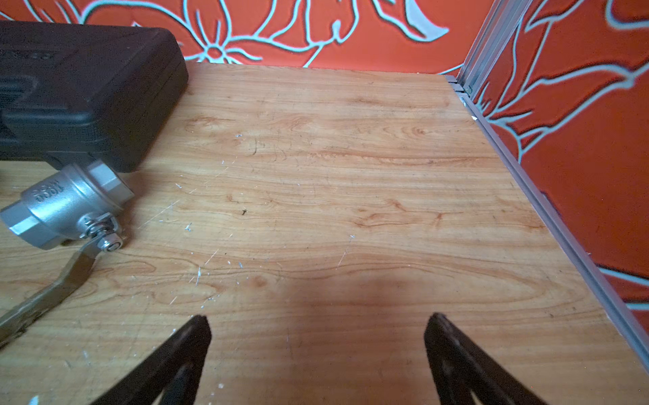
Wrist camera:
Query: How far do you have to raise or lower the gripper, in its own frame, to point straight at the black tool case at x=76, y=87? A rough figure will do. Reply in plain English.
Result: The gripper should go 8 centimetres up.
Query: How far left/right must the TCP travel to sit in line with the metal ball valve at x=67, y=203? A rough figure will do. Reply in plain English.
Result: Best guess: 18 centimetres left.
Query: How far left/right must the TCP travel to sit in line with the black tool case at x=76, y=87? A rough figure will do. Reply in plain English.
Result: Best guess: 21 centimetres left.
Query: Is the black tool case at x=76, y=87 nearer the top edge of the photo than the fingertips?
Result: Yes.
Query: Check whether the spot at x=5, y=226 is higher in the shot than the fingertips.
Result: Yes.
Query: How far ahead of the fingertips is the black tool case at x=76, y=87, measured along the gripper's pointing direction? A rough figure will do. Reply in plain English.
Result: Estimated 15 centimetres.
